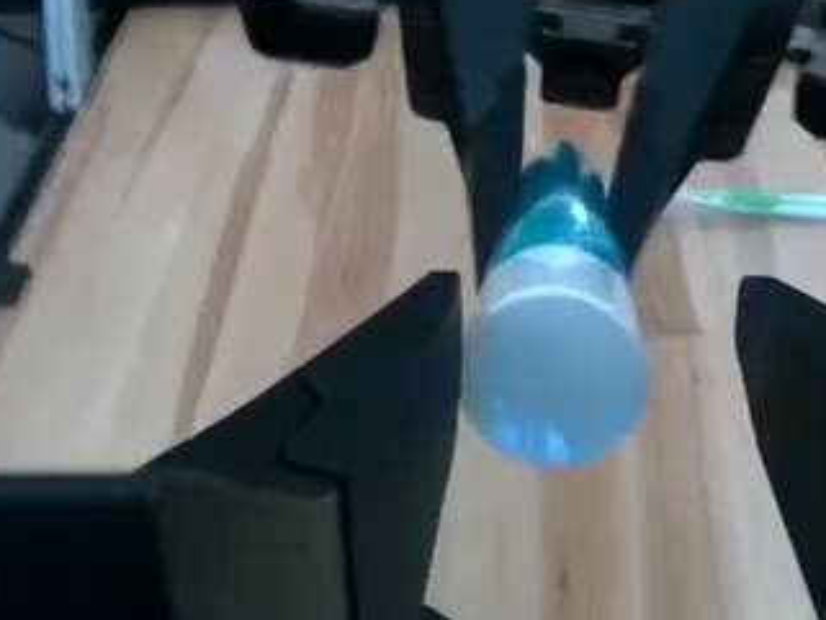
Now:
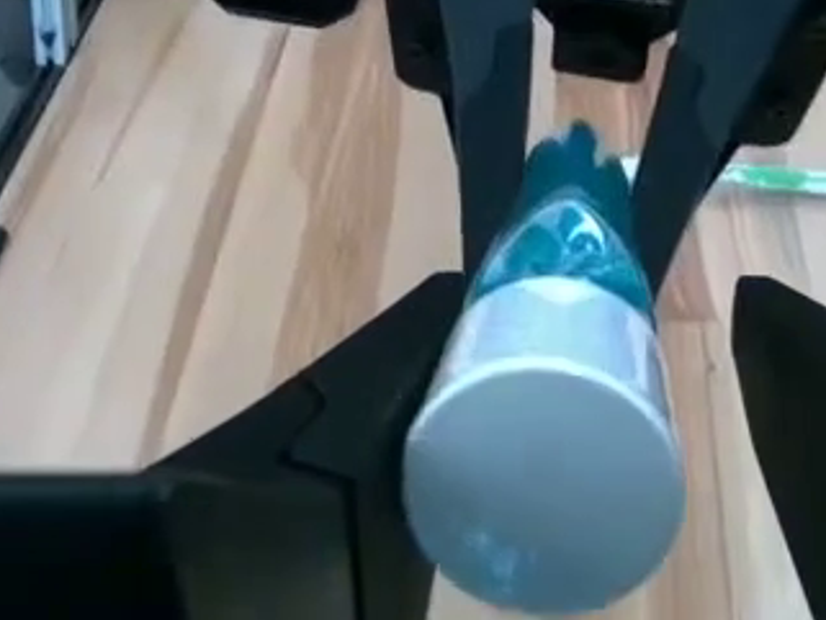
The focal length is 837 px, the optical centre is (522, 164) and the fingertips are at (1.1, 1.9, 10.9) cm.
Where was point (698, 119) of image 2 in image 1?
[660, 138]
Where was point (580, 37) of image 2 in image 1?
[563, 73]
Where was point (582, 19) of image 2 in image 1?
[565, 59]
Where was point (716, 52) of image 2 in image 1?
[673, 84]
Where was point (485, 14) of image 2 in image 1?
[487, 57]
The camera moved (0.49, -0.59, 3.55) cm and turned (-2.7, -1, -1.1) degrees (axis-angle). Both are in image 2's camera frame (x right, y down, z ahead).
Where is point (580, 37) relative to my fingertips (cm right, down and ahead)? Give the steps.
Match in image 1: (563, 73)
Lens distortion: small
Corrected for the turn = (563, 73) rotated by (2.7, 1, 1.1) degrees = (580, 34)
Shift in y = 34 - 37 = -3 px, too small to triangulate
Depth ≈ 18.8 cm
Right of the camera = (x - centre x) × depth / focal length = (580 - 522) × 18.8 / 837 = 1.3 cm
Down from the camera = (y - centre y) × depth / focal length = (37 - 164) × 18.8 / 837 = -2.9 cm
From the fingertips = (right, down, depth) - fingertips = (1.3, -2.9, 18.8) - (1.1, 1.9, 10.9) = (0.2, -4.8, 7.9) cm
Would the fingertips close on that exact spot? no
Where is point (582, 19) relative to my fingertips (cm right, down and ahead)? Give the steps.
Match in image 1: (565, 59)
Lens distortion: small
Corrected for the turn = (565, 59) rotated by (2.7, 1, 1.1) degrees = (582, 20)
Shift in y = 20 - 19 = 1 px, too small to triangulate
Depth ≈ 18.4 cm
Right of the camera = (x - centre x) × depth / focal length = (582 - 522) × 18.4 / 837 = 1.3 cm
Down from the camera = (y - centre y) × depth / focal length = (19 - 164) × 18.4 / 837 = -3.2 cm
From the fingertips = (right, down, depth) - fingertips = (1.3, -3.2, 18.4) - (1.1, 1.9, 10.9) = (0.2, -5.1, 7.5) cm
Would the fingertips close on that exact spot? no
